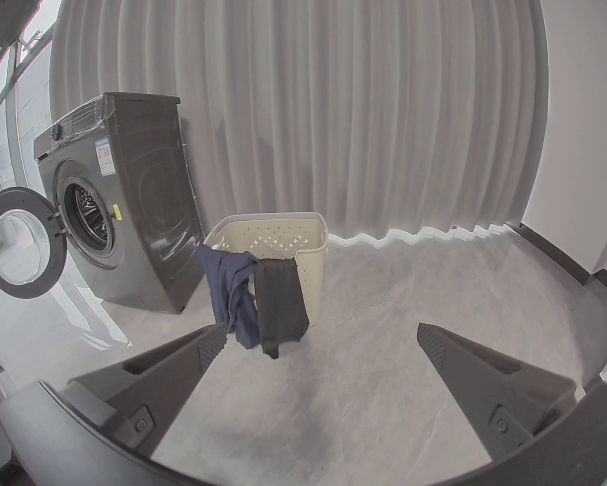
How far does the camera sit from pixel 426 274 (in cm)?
92.0

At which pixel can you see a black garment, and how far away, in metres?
(279, 302), 0.574 metres

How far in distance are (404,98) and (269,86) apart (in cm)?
64.4

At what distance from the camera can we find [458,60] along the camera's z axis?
0.604m

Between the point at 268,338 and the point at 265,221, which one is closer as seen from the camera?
the point at 268,338

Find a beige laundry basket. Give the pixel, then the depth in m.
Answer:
(296, 237), 0.794 m

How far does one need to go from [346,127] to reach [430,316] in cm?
91.5

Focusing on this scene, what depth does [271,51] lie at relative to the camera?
2.154 ft

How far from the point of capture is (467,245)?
3.549ft

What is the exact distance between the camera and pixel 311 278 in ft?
1.966

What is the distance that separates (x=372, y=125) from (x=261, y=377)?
1.134 m

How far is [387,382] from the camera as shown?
531 mm

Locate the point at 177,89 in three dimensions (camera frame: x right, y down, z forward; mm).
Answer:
(-623, -712, 731)

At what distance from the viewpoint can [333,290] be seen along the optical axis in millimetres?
893

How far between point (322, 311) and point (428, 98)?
1.129m

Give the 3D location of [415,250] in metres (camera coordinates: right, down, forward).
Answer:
(0.648, 0.054, 1.091)

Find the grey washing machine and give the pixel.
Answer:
(127, 189)

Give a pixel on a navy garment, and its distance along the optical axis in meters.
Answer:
(226,288), 0.557 meters

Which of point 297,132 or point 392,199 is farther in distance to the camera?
point 392,199

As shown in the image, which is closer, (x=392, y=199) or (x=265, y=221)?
(x=265, y=221)

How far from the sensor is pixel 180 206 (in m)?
0.794
